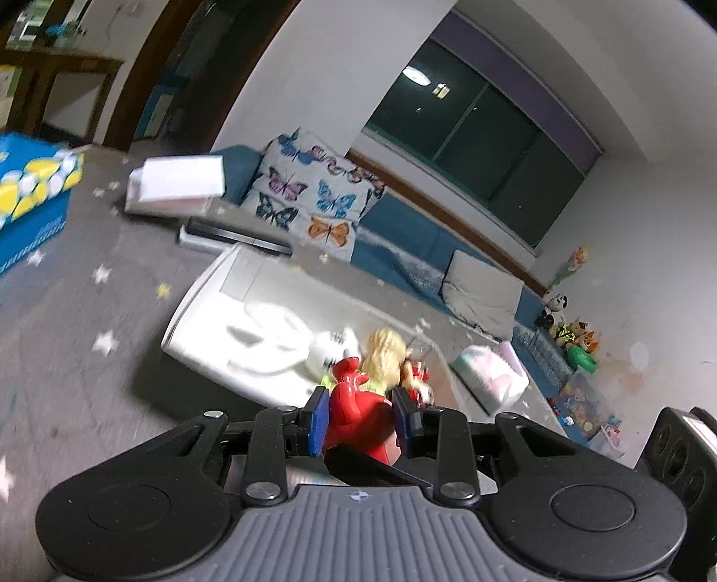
The estimated depth of the blonde doll at pixel column 386, row 354 from the camera is 34.9 cm.
The estimated depth of the grey star-patterned floor at pixel column 81, row 314 from the camera is 22.7 cm.
The estimated depth of the surface at column 360, row 336 from the camera is 41.7 cm.
The estimated depth of the surface at column 154, row 144 from the camera is 248.1 cm.
The estimated depth of the surface at column 466, row 409 from the camera is 48.7 cm.
